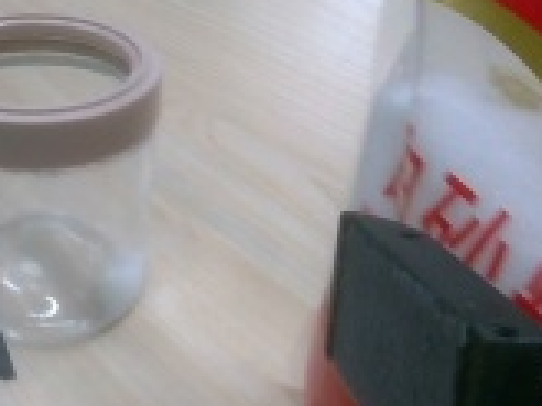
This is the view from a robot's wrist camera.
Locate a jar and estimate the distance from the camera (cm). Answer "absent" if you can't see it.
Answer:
(38, 189), 20.2 cm
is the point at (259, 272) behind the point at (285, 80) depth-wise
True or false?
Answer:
false
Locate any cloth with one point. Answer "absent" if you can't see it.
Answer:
absent
